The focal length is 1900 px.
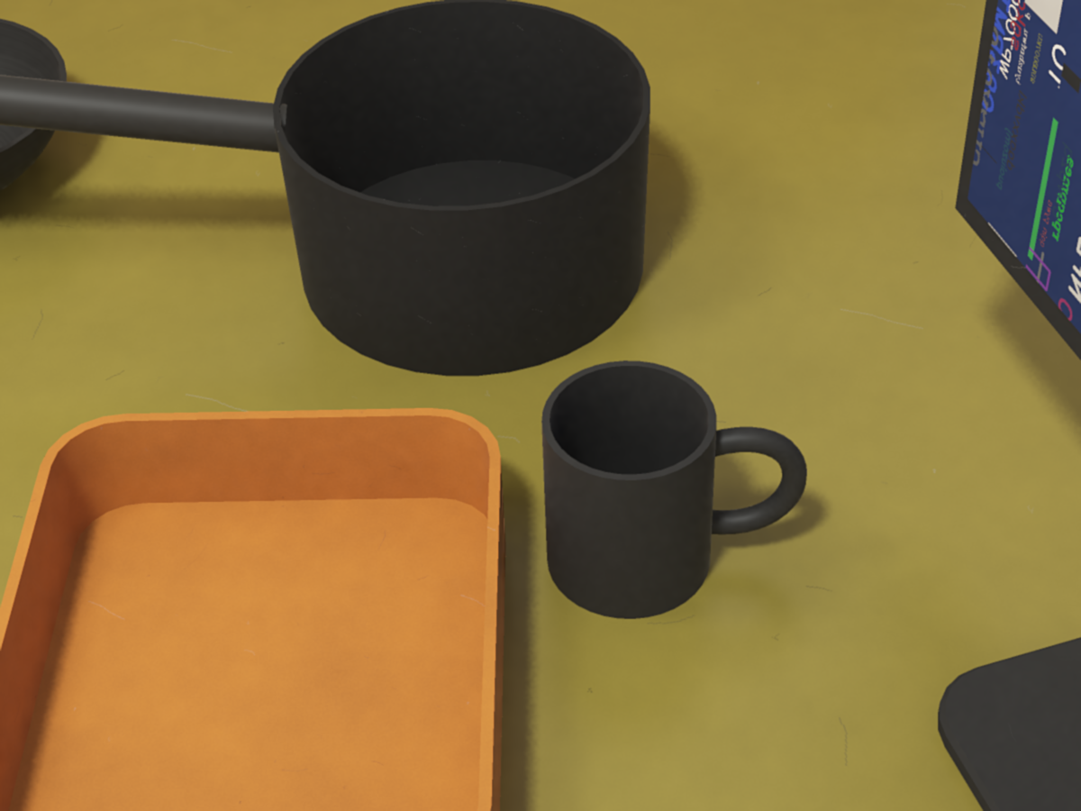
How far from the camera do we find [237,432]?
0.771 meters

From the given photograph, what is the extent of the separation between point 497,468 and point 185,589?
13.7cm

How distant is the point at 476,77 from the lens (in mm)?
940

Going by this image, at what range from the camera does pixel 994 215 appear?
73.5 centimetres

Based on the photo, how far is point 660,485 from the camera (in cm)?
70.0

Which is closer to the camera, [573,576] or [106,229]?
[573,576]

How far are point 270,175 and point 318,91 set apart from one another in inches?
3.52

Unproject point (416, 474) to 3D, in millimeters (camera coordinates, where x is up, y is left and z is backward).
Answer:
(-29, 51, -787)

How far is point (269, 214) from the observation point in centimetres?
95.0

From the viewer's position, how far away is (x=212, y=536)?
78.3 centimetres

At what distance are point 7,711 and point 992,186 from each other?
0.418 m

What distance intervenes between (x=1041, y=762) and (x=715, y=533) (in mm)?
155

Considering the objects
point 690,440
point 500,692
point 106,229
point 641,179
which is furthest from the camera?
point 106,229

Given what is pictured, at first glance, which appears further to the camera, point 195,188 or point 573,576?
point 195,188

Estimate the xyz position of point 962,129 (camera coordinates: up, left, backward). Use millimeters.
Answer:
(144, -220, -988)

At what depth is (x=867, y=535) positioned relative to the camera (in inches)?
30.61

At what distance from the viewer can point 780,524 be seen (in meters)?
0.783
